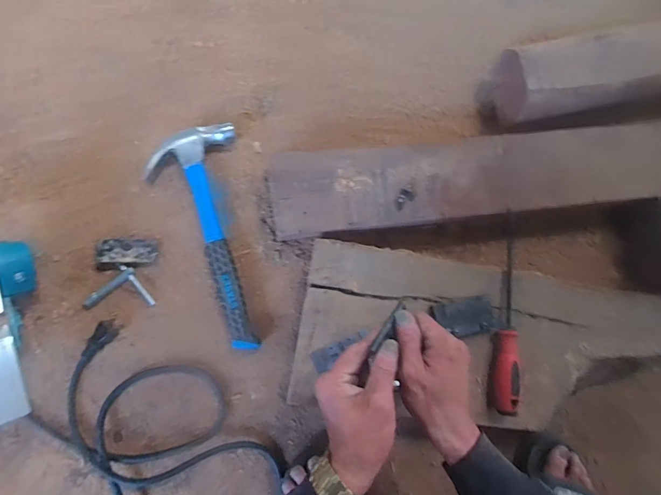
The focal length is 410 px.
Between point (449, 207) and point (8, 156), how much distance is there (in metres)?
0.616

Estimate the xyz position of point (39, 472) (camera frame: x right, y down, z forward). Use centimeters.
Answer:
(-37.7, 29.2, 52.9)

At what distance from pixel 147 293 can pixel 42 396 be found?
0.183 meters

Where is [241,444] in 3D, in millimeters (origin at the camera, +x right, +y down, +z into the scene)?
(-123, 273, 566)

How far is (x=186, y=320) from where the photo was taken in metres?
0.573

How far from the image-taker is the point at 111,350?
55.1 cm

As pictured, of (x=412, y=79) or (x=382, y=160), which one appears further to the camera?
(x=412, y=79)

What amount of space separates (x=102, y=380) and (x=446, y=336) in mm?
453

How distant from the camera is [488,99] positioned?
65.8 cm

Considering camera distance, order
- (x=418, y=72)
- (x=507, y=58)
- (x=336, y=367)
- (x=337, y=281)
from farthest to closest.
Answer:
1. (x=418, y=72)
2. (x=507, y=58)
3. (x=337, y=281)
4. (x=336, y=367)

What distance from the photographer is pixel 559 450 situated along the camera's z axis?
57.4 centimetres

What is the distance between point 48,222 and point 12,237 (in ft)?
0.155

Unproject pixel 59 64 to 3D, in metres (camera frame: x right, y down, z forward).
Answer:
(-0.396, -0.268, 0.596)

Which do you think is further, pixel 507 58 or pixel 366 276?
pixel 507 58

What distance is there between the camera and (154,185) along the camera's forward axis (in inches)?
22.92

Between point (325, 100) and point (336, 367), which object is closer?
point (336, 367)

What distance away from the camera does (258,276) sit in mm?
593

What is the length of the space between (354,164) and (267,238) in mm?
166

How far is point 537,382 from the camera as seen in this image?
0.542 metres

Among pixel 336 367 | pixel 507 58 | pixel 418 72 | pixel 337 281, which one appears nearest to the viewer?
pixel 336 367

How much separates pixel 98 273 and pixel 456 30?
662mm

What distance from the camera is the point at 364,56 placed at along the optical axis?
0.644 m

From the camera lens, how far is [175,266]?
578 millimetres
